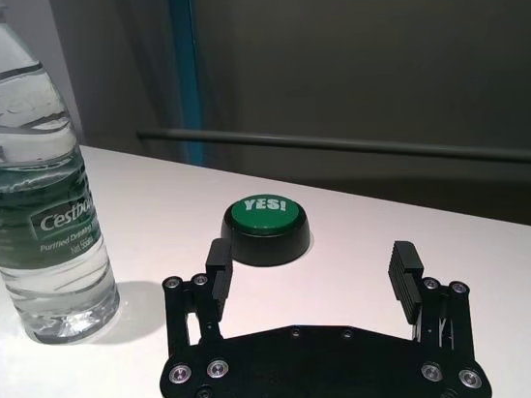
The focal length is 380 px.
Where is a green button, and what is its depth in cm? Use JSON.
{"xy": [261, 214], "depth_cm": 35.3}
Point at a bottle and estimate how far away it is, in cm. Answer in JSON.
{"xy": [34, 201], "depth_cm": 20.9}
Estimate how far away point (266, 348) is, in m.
0.109
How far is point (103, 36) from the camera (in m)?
0.656
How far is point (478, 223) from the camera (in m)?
0.400
